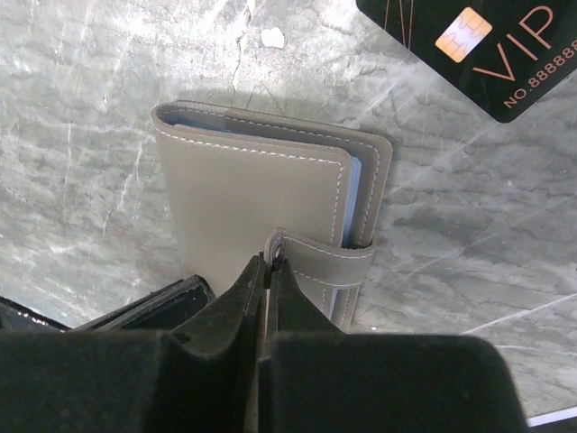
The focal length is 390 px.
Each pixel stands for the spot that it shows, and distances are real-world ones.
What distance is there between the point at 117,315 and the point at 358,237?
11.3cm

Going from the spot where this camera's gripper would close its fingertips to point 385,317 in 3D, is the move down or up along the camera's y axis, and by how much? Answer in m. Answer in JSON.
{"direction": "down", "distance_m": 0.028}

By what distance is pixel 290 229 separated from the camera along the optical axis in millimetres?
147

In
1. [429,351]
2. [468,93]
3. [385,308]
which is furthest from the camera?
[385,308]

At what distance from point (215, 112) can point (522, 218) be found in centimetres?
11.0

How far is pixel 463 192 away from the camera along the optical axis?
0.131 m

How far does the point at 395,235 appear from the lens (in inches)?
5.92

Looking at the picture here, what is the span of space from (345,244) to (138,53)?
0.100m

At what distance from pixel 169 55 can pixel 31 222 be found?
147 millimetres

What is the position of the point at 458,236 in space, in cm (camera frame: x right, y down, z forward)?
(6.2, 0.7, 14.2)

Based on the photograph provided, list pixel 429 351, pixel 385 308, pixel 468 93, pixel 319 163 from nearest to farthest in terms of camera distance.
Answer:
1. pixel 429 351
2. pixel 468 93
3. pixel 319 163
4. pixel 385 308

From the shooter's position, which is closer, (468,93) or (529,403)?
(468,93)

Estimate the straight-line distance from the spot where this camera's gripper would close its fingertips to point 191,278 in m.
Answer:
0.051

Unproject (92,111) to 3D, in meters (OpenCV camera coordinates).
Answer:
(-0.079, -0.042, 0.155)

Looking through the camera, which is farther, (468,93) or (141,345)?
(468,93)

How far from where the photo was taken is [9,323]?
313 millimetres

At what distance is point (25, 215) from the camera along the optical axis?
0.703 feet

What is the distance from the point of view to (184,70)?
0.133 m

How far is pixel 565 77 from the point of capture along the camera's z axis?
0.103 meters

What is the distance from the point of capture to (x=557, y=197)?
0.403 ft

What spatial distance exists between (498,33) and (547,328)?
0.399 ft

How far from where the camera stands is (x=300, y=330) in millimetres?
79

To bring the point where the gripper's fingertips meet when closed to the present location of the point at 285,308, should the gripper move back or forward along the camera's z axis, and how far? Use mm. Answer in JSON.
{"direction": "back", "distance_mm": 59}

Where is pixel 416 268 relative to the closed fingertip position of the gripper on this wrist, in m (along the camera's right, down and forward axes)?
(0.058, 0.003, 0.008)

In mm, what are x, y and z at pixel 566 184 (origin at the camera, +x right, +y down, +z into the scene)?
(85, -10, 119)

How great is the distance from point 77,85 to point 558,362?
8.96 inches
